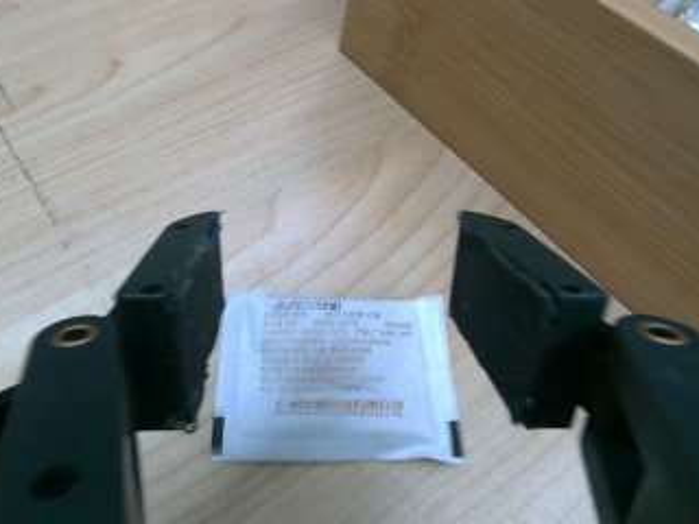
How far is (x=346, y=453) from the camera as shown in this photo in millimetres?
127

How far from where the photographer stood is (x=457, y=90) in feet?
0.59

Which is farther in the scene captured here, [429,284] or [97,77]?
[97,77]

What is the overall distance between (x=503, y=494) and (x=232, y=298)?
94 millimetres

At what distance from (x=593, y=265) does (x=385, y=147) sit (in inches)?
3.42

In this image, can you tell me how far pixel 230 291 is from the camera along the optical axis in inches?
5.74

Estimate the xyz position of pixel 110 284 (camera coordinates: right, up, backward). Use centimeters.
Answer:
(-7.3, -0.7, -13.9)

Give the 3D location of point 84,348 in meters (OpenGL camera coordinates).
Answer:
(-0.036, -0.012, -0.061)

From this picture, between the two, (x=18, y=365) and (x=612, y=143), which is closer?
(x=18, y=365)

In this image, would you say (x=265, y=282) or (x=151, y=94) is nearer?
(x=265, y=282)

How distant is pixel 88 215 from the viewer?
0.490 ft

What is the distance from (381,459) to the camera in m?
0.13

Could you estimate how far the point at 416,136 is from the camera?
7.77 inches

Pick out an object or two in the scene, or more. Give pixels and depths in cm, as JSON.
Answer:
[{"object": "white printed sachet", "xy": [333, 378], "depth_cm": 13.3}, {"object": "box wall", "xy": [566, 121], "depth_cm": 15.4}]

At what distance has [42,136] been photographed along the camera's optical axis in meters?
0.16

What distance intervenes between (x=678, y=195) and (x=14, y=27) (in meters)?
0.25

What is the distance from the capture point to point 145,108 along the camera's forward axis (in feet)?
0.58
